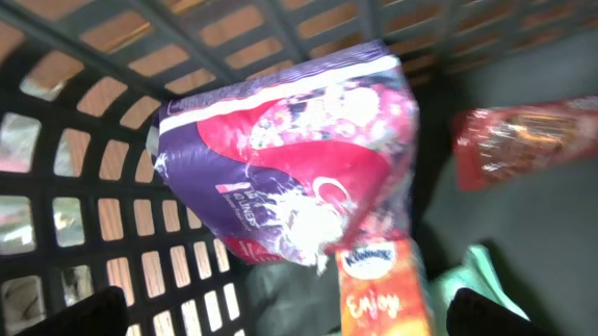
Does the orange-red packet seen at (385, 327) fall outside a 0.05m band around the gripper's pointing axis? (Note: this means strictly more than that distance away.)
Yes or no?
Yes
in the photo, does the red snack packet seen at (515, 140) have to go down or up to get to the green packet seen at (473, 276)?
Down
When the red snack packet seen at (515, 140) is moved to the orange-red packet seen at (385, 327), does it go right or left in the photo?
Left
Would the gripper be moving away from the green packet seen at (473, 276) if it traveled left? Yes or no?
Yes
